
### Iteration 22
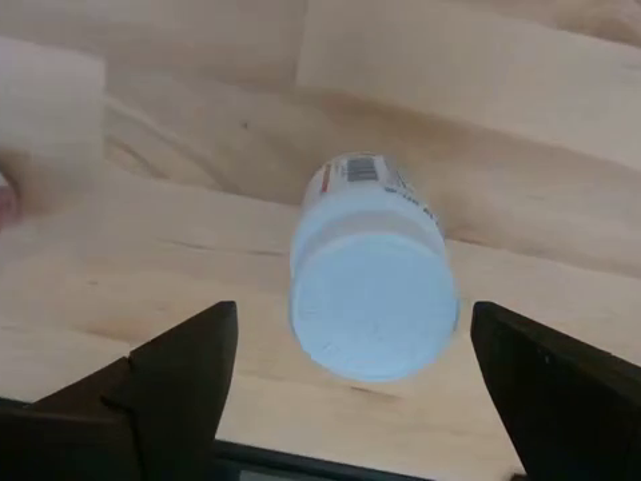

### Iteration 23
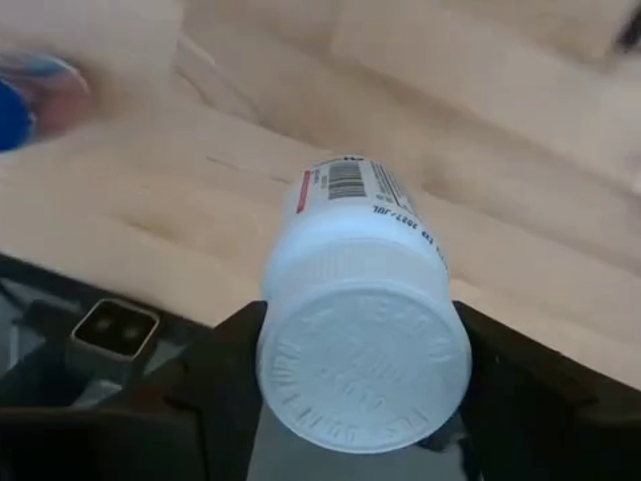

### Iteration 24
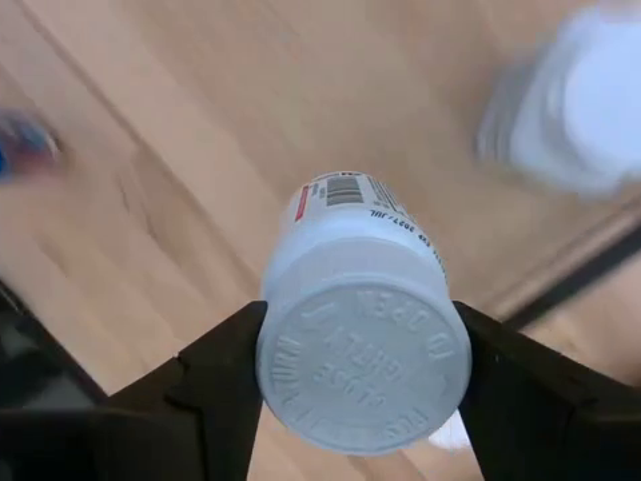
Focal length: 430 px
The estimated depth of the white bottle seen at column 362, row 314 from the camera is 8.4 centimeters.
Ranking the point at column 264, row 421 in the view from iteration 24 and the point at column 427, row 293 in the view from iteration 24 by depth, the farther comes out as the point at column 264, row 421 in the view from iteration 24.
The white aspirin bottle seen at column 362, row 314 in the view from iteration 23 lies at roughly 8.4 centimeters from the camera.
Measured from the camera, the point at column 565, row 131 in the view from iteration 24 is 11.7 centimeters away.
